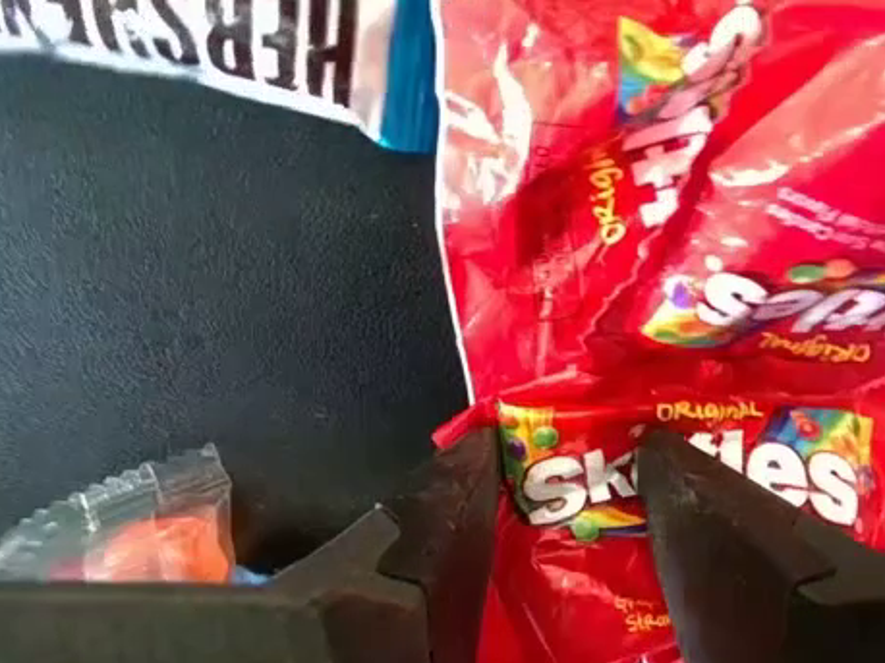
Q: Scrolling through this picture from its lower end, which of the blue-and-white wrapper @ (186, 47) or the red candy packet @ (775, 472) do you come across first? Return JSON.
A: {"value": "the red candy packet"}
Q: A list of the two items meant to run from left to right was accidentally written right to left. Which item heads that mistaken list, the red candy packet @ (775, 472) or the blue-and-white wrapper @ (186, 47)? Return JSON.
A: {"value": "the red candy packet"}
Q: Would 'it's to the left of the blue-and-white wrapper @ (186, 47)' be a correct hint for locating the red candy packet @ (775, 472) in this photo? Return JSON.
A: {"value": "no"}
